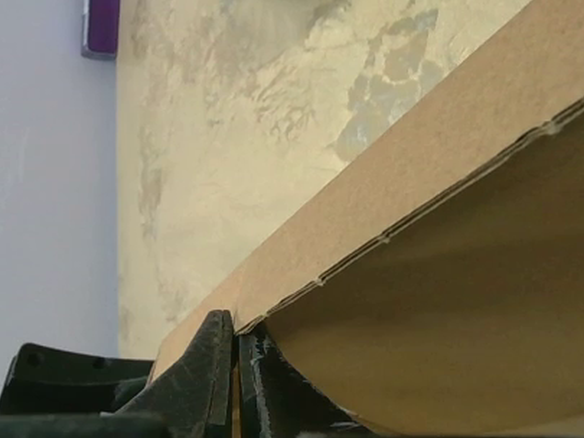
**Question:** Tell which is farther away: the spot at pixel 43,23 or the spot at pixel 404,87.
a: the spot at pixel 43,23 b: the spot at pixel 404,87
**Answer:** a

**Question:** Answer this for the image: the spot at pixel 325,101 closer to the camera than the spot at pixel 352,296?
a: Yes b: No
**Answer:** b

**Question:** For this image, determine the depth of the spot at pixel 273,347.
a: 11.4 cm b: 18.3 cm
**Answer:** a

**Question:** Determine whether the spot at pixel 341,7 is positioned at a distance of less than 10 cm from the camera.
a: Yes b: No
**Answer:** b

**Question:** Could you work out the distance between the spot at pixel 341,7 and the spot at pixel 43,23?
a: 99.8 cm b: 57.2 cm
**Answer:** b

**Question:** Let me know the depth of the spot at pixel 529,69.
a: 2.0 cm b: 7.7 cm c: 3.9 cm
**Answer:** b

